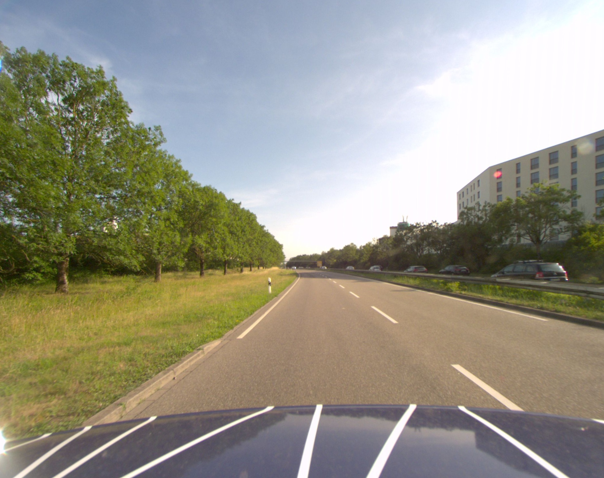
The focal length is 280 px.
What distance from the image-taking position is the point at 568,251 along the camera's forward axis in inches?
928

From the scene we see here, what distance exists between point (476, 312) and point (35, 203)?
14.8 m

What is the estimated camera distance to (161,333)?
23.7 ft

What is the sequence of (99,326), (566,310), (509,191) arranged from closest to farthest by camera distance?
(566,310) < (99,326) < (509,191)

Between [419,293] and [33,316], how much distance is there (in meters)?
15.8

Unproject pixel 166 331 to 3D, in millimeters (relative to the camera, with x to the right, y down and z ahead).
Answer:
(-3577, 2469, 7398)

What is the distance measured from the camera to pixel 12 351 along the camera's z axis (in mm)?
6258

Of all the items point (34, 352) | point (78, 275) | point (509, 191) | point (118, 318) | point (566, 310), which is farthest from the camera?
point (509, 191)

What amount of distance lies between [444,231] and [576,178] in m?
24.9

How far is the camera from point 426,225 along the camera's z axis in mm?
56535

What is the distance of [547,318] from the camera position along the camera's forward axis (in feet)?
22.4

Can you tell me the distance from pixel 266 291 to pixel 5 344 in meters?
12.1

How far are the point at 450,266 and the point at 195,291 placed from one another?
37680 millimetres

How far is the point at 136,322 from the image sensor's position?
901 centimetres

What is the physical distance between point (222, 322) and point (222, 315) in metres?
1.25

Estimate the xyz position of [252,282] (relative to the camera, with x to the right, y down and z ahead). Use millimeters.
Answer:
(-5245, 4771, 29910)

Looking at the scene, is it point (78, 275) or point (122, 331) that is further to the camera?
point (78, 275)

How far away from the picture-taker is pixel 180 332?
702 centimetres

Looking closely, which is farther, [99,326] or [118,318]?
[118,318]

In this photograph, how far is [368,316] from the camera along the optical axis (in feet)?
28.0

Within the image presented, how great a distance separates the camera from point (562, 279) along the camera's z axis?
12.4 meters

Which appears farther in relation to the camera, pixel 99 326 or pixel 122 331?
pixel 99 326

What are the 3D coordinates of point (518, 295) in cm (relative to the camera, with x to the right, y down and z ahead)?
(882, 229, 1050)
